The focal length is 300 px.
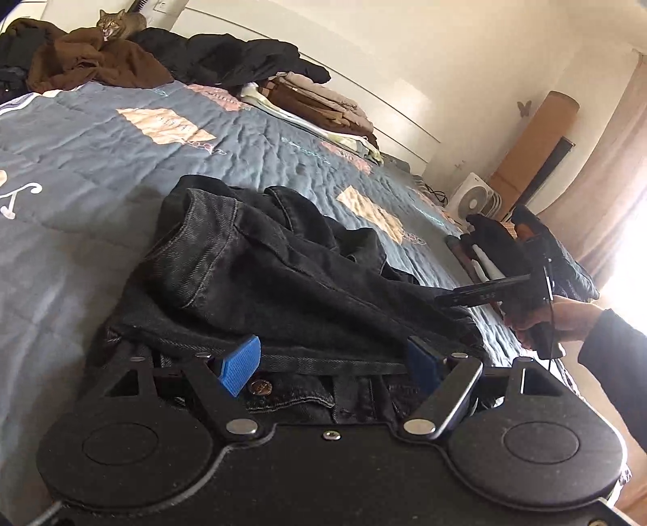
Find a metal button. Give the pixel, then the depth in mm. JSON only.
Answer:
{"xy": [261, 387], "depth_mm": 203}

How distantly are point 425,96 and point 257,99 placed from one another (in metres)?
1.062

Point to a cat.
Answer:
(115, 26)

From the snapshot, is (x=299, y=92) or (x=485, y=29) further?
(x=485, y=29)

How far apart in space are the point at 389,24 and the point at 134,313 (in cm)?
180.5

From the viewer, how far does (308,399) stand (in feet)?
0.700

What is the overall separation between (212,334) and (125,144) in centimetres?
36.1

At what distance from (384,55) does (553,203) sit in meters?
1.306

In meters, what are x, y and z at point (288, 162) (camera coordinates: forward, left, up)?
(0.691, 0.103, 0.249)

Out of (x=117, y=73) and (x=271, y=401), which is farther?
(x=117, y=73)

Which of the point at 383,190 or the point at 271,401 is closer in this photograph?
the point at 271,401

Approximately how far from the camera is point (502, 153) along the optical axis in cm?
184.0

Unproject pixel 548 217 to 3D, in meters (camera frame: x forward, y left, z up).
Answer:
(1.416, -1.278, 0.281)

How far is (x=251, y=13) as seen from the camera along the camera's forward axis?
1.058m

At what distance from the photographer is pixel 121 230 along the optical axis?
239mm

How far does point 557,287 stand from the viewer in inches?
23.63

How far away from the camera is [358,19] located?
1211 mm

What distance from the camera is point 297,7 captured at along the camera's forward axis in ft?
3.674

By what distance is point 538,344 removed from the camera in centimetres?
33.7
